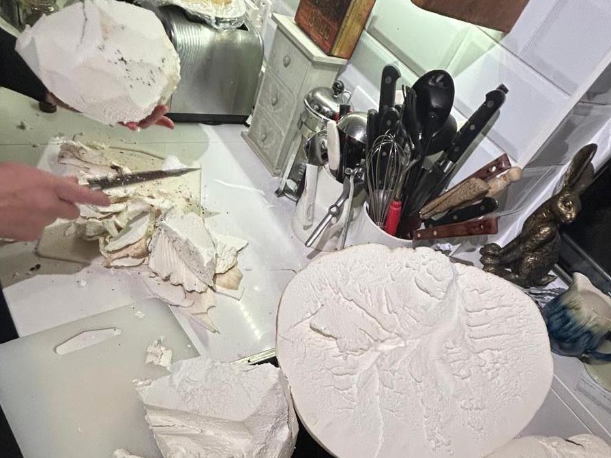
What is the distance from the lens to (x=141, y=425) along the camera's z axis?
0.60 metres

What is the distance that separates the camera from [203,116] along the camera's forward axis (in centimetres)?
118

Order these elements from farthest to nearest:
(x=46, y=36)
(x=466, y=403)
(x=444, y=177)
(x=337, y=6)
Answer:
(x=337, y=6), (x=444, y=177), (x=46, y=36), (x=466, y=403)

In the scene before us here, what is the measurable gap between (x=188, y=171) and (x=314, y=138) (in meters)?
0.30

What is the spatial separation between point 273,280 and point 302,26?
0.57 metres

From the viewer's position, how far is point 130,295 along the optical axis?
753 mm

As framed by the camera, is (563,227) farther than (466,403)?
Yes

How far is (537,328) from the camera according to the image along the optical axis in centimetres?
58

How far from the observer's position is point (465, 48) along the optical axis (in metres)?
0.83

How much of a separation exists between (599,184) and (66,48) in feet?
2.84

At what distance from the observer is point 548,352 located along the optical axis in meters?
0.57

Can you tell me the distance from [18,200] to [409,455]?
517 mm

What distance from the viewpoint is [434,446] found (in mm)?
500

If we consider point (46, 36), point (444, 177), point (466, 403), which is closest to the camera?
point (466, 403)

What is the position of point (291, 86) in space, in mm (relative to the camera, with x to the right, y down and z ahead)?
(-32, -318, 1033)

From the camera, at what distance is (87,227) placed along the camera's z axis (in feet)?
2.54

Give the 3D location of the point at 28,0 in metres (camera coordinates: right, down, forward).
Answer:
(-0.68, -0.56, 1.11)

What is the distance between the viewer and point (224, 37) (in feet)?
3.54

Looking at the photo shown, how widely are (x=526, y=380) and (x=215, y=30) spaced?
954 mm

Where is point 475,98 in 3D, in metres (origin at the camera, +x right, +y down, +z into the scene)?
(0.30, -0.23, 0.83)

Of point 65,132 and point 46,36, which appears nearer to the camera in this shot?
point 46,36

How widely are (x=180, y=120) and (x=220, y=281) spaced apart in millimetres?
530

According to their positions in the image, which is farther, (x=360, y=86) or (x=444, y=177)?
(x=360, y=86)
